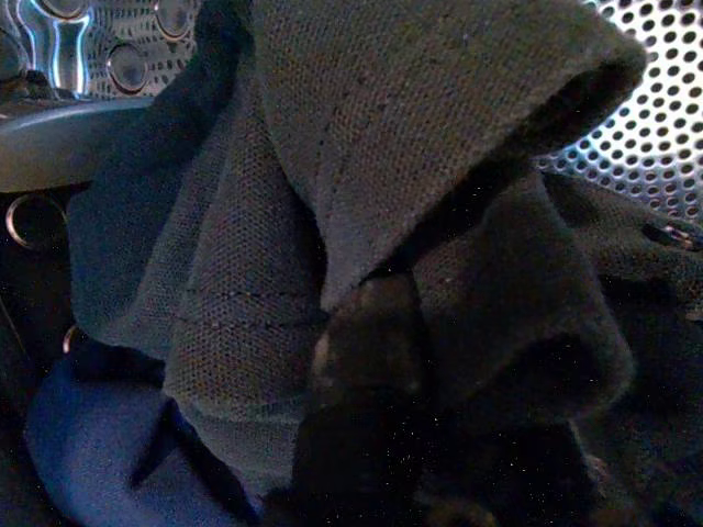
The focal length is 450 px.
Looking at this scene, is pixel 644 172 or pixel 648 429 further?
pixel 644 172

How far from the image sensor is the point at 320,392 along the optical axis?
6.5 cm

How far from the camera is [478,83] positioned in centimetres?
5.8

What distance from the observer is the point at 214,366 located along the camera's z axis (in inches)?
2.93

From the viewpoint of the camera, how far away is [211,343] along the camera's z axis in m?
0.075

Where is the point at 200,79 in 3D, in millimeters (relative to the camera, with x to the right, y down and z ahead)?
(-38, -45, 112)

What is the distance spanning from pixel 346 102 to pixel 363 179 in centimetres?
1.2

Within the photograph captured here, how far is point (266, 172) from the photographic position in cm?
8.1

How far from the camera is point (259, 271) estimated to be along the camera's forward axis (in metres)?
0.077

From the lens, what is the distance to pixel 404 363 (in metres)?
0.065

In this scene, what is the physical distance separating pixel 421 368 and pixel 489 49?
0.147 feet

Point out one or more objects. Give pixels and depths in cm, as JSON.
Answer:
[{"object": "grey knitted garment", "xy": [363, 166], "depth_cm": 6.6}, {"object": "perforated drum", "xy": [647, 121], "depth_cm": 39.8}]

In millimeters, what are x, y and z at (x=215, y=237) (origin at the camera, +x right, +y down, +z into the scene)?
(-24, -3, 80)

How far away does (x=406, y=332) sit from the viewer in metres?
0.068

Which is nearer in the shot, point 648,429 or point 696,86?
point 648,429

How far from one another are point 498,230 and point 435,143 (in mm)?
17

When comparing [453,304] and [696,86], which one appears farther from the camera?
[696,86]

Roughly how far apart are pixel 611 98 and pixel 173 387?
0.281 feet
